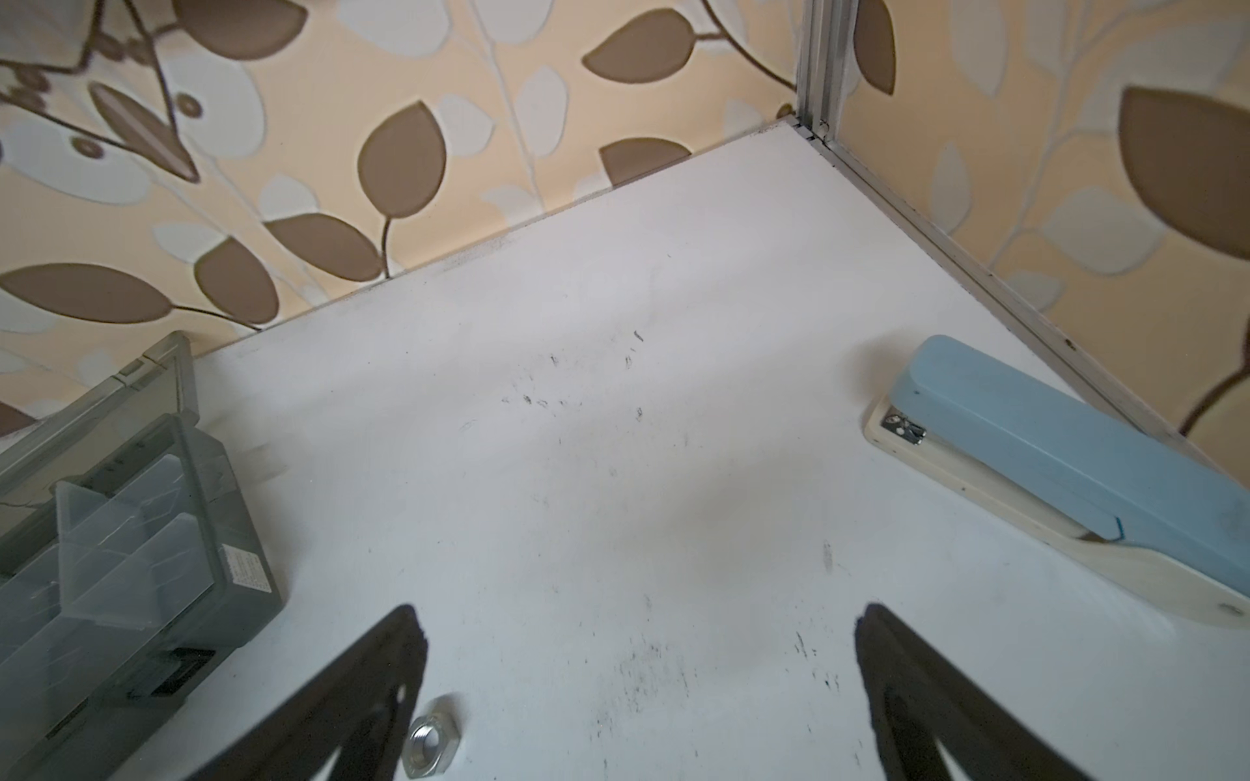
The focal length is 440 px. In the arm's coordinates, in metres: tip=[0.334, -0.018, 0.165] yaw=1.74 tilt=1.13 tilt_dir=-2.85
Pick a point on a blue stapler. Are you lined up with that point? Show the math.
Blue stapler: pixel (1082, 473)
Where the gripper would land, going straight down: (711, 694)
Gap right in the picture ~ 0.167 m
Gap up in the picture ~ 0.068 m
Picture right, in the arm's axes = (cos(yaw), sin(yaw)) = (cos(1.74), sin(1.74)) = (-0.168, 0.986)
Picture up, in the arm's axes = (-sin(yaw), cos(yaw)) = (-0.986, -0.168)
Move = gap right * picture right + gap up * picture up = 0.167 * (-0.168, 0.986) + 0.068 * (-0.986, -0.168) = (-0.095, 0.153) m
Target = tip + move = (0.334, -0.018) + (-0.095, 0.153) = (0.239, 0.135) m
Distance to move = sqrt((-0.095)**2 + 0.153**2) = 0.180 m
Lined up (within 0.02 m)? 0.180 >= 0.02, so no
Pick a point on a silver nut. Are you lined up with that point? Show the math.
Silver nut: pixel (431, 744)
Where the gripper would land, going straight down: (711, 694)
Gap right in the picture ~ -0.149 m
Gap up in the picture ~ -0.020 m
Picture right, in the arm's axes = (cos(yaw), sin(yaw)) = (cos(1.74), sin(1.74)) = (-0.168, 0.986)
Picture up, in the arm's axes = (-sin(yaw), cos(yaw)) = (-0.986, -0.168)
Move = gap right * picture right + gap up * picture up = -0.149 * (-0.168, 0.986) + (-0.020) * (-0.986, -0.168) = (0.045, -0.144) m
Target = tip + move = (0.334, -0.018) + (0.045, -0.144) = (0.379, -0.162) m
Distance to move = sqrt(0.045**2 + (-0.144)**2) = 0.151 m
Lined up (within 0.02 m)? 0.151 >= 0.02, so no
